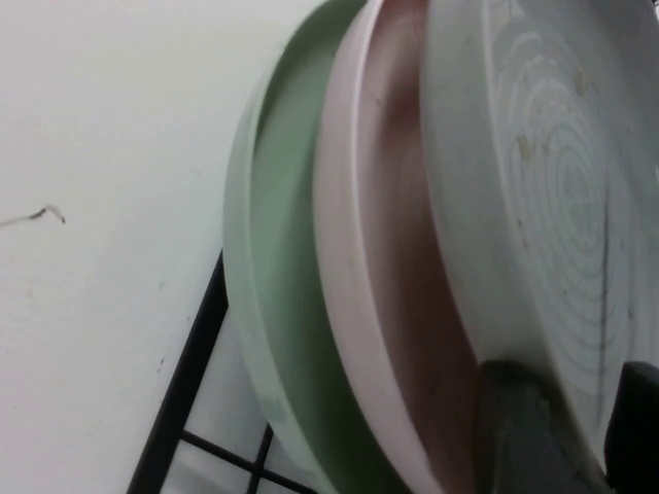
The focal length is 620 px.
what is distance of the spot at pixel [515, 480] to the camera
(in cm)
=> Roughly 7.6 centimetres.
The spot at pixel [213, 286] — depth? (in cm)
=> Estimated at 26.8 centimetres.
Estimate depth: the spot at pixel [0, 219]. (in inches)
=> The depth is 8.2 inches.
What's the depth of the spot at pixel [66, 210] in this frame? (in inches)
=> Somewhere near 8.9 inches.
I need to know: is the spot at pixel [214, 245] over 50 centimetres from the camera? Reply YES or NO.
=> NO
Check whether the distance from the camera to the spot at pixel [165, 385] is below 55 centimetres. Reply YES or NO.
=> YES
